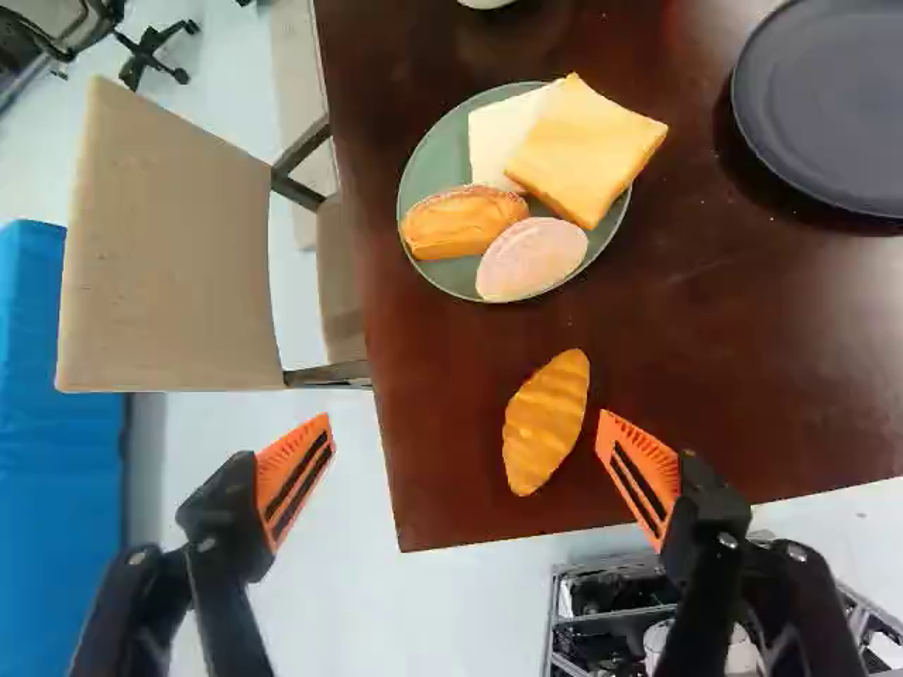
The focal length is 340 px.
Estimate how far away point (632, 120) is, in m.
0.308
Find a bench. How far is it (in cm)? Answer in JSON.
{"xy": [692, 353], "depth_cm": 30.3}
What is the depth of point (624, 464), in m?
0.153
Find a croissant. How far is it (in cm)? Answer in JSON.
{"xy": [546, 423], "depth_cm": 29.2}
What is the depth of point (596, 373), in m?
0.326
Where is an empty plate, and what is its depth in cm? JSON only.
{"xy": [833, 106], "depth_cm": 28.9}
